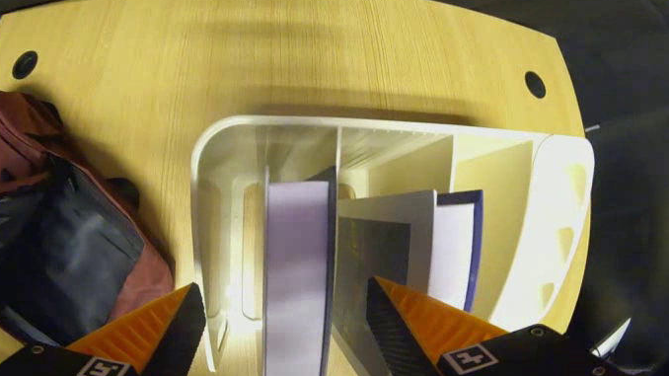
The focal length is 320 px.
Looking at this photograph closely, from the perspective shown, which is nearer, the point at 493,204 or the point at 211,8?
the point at 493,204

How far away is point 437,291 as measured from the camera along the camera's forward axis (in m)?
0.148

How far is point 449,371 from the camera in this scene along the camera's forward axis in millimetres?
77

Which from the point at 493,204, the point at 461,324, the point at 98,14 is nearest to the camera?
the point at 461,324

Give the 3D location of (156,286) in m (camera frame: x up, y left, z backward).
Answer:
(-0.137, 0.198, -0.309)

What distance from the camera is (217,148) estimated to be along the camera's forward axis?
209mm

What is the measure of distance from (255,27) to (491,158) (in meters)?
0.351

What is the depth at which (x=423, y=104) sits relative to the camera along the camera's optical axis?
16.51 inches

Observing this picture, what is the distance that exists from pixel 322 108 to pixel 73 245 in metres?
0.364

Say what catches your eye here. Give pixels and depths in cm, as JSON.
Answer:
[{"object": "bookshelf", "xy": [230, 141], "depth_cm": 21.0}, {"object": "thick book", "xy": [296, 348], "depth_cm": 13.6}]

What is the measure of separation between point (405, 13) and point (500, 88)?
0.208m

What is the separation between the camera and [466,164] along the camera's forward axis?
305mm

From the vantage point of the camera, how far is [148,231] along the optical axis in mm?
344

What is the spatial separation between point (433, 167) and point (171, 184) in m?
0.300

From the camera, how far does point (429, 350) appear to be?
0.304 ft

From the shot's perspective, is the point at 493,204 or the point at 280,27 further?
the point at 280,27

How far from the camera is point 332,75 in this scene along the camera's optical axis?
39.4 centimetres

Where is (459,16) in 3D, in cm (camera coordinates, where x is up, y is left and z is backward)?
(32.0, -23.4, -44.1)
